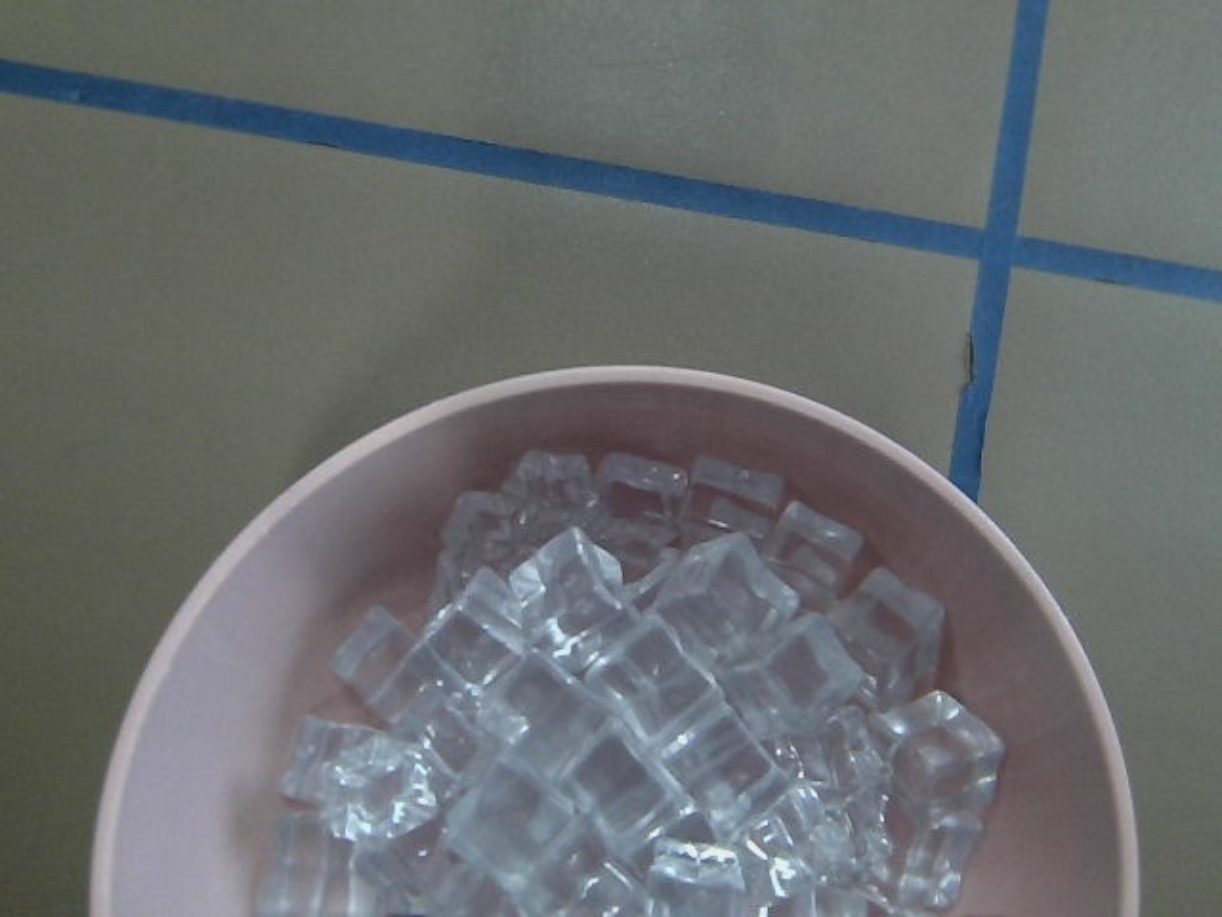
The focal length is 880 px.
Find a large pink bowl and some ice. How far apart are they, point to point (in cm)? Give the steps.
Large pink bowl: at (235, 673), depth ≈ 19.2 cm
Ice: at (888, 621), depth ≈ 21.4 cm
Difference across the image ≈ 14.9 cm
Depth difference = 21.4 − 19.2 = 2.2 cm
Total distance = √(difference across the image² + depth difference²) = √(14.9² + 2.2²) = 15.1 cm
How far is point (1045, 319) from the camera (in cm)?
27.9
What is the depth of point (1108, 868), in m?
0.176
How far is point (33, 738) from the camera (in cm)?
25.9
